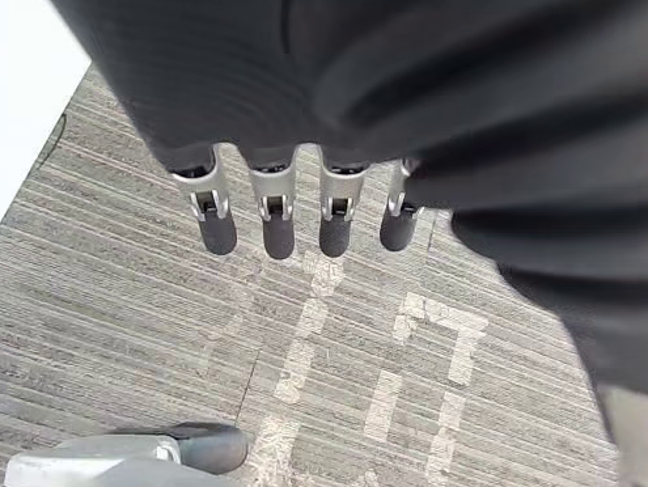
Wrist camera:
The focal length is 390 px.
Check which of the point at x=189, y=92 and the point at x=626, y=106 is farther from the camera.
The point at x=189, y=92

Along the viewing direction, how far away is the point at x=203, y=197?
13.9 cm

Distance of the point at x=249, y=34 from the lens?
6.0 cm

